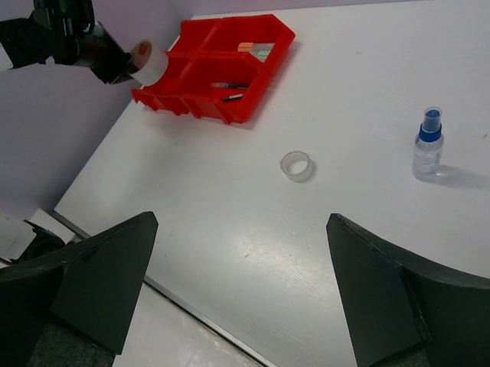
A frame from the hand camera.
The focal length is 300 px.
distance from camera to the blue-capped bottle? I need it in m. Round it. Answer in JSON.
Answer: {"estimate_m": 0.35}
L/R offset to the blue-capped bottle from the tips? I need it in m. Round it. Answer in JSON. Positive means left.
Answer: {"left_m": -0.21}
